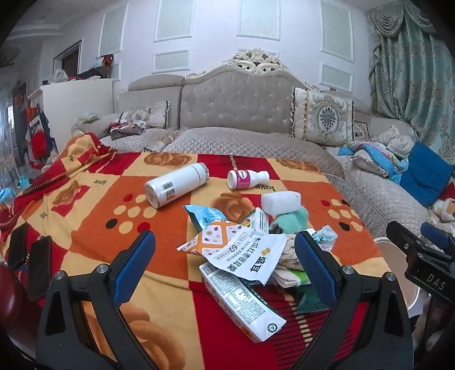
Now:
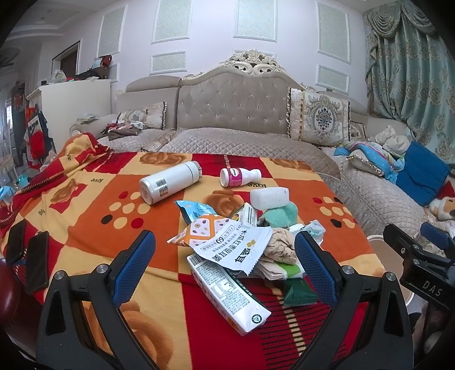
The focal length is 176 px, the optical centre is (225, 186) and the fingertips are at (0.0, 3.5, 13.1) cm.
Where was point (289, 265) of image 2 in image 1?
[301, 271]
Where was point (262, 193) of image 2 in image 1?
[274, 198]
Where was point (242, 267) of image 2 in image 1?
[258, 277]
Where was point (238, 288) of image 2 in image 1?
[253, 297]
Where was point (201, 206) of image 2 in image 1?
[211, 211]
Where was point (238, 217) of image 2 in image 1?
[249, 223]
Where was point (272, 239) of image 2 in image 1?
[286, 246]
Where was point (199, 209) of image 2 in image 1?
[209, 214]
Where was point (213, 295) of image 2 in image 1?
[228, 305]
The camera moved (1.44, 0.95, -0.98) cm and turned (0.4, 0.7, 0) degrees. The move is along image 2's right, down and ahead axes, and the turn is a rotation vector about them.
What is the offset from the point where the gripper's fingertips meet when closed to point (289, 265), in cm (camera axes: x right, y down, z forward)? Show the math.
In image 1: (301, 271)
Lens distortion: too large to triangulate
Estimated depth ~ 21.0 cm
Right of the camera ~ 8.7 cm
Down from the camera ~ 10.8 cm
Offset = (right, down, depth) - fingertips = (8.7, 10.8, 21.0) - (0.0, 3.5, 13.1) = (8.7, 7.3, 7.9) cm
Between the fingers? no
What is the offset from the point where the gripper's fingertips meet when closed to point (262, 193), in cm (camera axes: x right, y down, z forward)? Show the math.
In image 1: (274, 198)
Lens distortion: small
With the camera's turn undone = (274, 198) rotated by (-0.4, -0.7, 0) degrees = (272, 199)
Parallax in x = 272 - 262 = 10 px
Pixels from centre = 272 - 225 = 47 px
Depth = (focal length * move right - pixels from centre * move ahead) / parallax = (176 * 1.44 - 47 * (-0.98)) / 10 = (253.44 - (-46.06)) / 10 = 299.5 / 10 = 29.9 cm
Right of the camera ~ 6.4 cm
Down from the camera ~ 1.3 cm
Offset = (right, down, depth) - fingertips = (6.4, 1.3, 29.9) - (0.0, 3.5, 13.1) = (6.4, -2.2, 16.8) cm
Between the fingers? no
